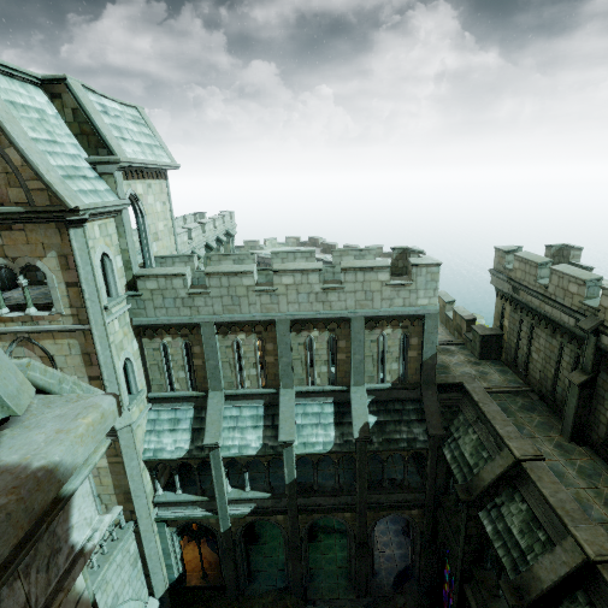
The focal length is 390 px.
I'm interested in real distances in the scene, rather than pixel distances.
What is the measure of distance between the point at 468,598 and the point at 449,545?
6.98ft

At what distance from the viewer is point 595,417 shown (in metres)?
13.4

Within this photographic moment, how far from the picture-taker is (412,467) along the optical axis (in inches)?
792

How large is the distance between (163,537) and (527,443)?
16734 millimetres

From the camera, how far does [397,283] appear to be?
15.8 metres

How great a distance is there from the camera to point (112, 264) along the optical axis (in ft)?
50.4

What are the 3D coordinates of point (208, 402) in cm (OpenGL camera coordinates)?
(-418, -441, -1738)

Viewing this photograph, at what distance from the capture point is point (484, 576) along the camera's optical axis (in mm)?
13506

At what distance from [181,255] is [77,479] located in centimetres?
1841

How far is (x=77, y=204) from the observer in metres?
12.5

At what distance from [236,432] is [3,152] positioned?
43.1 feet

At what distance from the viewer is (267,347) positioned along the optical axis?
17.1 metres

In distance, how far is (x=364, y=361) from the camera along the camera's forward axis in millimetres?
16930

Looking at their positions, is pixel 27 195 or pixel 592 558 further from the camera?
pixel 27 195

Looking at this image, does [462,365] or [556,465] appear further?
[462,365]

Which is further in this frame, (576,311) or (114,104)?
(114,104)

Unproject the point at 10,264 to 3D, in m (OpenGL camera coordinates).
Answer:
(-9.96, 1.34, -13.63)

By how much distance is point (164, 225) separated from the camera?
68.1ft

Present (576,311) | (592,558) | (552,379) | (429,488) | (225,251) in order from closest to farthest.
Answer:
(592,558)
(576,311)
(552,379)
(429,488)
(225,251)

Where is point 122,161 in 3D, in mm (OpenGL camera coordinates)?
(-6907, 5427, -15114)

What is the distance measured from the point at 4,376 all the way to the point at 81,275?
13.5m

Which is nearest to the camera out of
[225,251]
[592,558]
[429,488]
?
[592,558]

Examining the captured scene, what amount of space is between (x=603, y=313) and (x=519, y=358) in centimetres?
648
